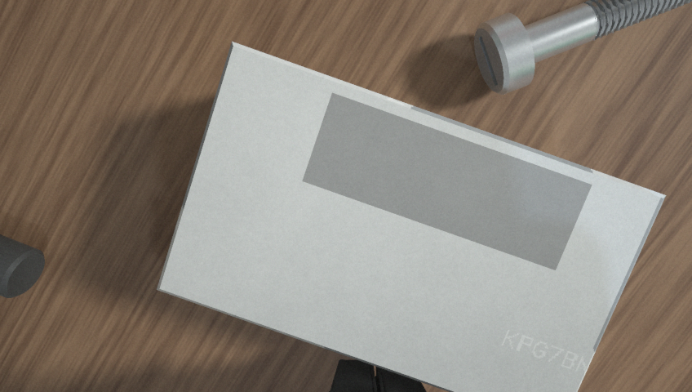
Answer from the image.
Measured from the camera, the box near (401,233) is 79 millimeters away.
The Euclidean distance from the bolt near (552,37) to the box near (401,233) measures 65 millimeters.
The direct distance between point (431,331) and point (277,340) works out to 63 millimeters.
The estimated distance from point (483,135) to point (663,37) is 79 millimeters.
